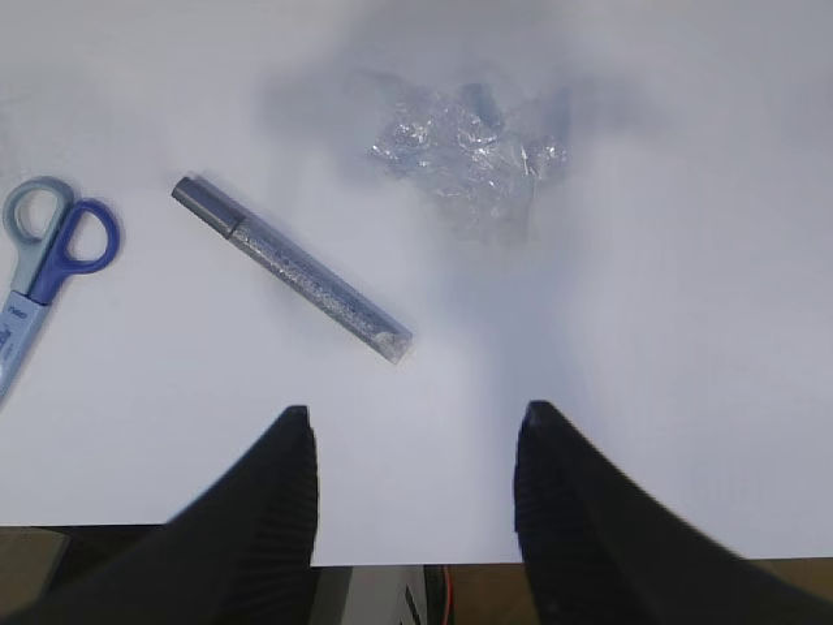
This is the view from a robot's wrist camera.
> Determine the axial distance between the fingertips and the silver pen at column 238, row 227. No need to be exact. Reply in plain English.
Measured along the approach axis, the fingertips are short of the silver pen at column 238, row 227 by 18 centimetres.
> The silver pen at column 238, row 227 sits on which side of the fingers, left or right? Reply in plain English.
From the hand's current position, the silver pen at column 238, row 227 is to the left.
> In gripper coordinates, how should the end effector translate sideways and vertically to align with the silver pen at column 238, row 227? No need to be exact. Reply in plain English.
In the gripper frame, pointing the fingers straight at the silver pen at column 238, row 227 calls for a shift of 8 centimetres left and 2 centimetres down.
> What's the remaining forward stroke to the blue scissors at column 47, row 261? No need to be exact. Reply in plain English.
The approach-axis offset between the TCP and the blue scissors at column 47, row 261 is 19 centimetres.
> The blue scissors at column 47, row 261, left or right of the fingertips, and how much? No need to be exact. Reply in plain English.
Measured left/right from the fingertips, the blue scissors at column 47, row 261 sit 17 centimetres left.
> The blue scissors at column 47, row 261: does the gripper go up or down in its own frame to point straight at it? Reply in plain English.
To aim directly at the blue scissors at column 47, row 261, the end effector must shift, in its own frame, down.
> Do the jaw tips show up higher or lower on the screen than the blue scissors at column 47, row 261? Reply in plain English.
In the photo, the jaw tips appear lower than the blue scissors at column 47, row 261.
